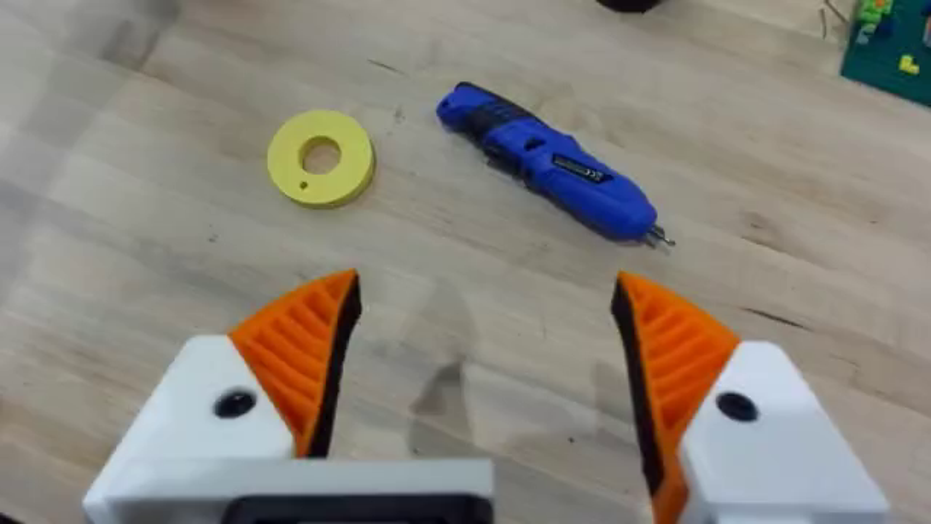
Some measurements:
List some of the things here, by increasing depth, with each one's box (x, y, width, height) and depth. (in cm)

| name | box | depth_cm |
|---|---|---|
| blue electric screwdriver | [436, 82, 239, 164] | 42.4 |
| yellow ring | [268, 111, 107, 96] | 45.4 |
| green board | [841, 0, 90, 106] | 49.3 |

